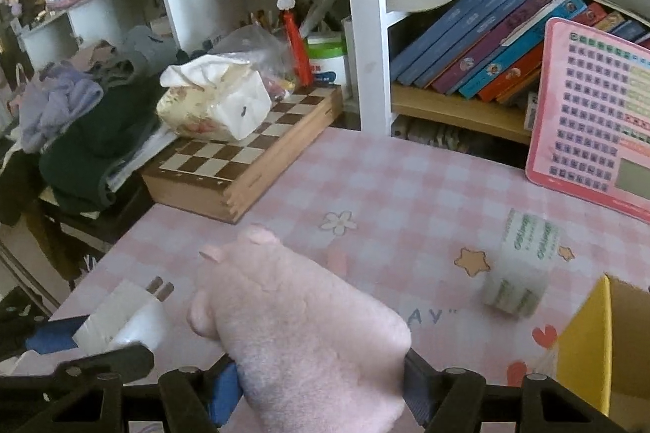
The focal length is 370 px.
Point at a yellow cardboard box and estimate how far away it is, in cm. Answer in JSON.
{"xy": [582, 347], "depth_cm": 17.2}
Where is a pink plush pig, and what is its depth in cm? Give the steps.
Position in the image: (303, 337)
Opposite edges: (241, 386), (371, 296)
Apparent span = sqrt((371 - 241)^2 + (386 - 296)^2) = 158 px
True span: about 5.3 cm
Distance = focal length * true span / apparent span = 370 * 5.3 / 158 = 12.4 cm
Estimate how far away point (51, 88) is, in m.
0.455
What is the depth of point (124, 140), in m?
0.452
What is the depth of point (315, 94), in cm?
50.5
